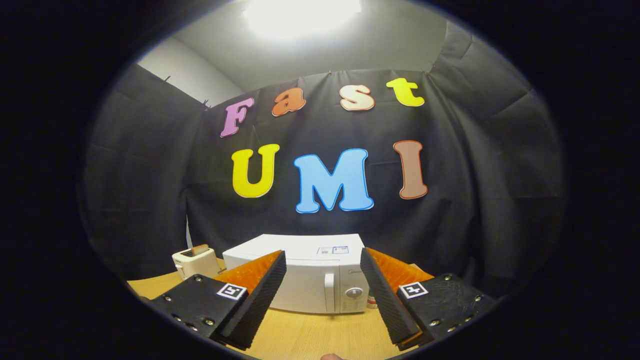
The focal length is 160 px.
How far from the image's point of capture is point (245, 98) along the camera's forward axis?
0.957m

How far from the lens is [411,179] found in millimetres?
652

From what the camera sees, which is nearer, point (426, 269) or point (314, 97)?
point (426, 269)

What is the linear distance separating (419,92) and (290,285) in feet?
3.855

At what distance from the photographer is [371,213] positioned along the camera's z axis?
0.675 m

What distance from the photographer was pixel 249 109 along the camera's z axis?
3.015 ft

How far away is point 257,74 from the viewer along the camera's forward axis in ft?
5.880

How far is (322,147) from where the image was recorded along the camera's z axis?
2.498 ft

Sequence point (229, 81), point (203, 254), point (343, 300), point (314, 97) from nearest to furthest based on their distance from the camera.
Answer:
point (343, 300), point (203, 254), point (314, 97), point (229, 81)

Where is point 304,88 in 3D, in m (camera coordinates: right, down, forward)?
(-0.125, -0.707, 0.855)

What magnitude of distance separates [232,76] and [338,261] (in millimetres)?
3034

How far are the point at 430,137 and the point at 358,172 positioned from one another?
428 mm

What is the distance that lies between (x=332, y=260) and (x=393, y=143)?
0.622m

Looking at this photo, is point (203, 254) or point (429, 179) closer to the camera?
point (203, 254)

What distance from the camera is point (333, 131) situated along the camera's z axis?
0.761 metres

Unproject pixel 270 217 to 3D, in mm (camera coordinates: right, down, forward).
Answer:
(-269, 175, 768)

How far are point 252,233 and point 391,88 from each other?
1222mm

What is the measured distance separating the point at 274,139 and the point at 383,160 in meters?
0.577

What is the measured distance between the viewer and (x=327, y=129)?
771 mm

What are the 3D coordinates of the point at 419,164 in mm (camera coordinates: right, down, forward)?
(433, -116, 651)

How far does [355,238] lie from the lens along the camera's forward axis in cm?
51.7

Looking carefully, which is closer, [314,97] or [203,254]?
[203,254]

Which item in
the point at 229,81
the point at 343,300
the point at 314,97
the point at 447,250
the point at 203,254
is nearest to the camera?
the point at 343,300
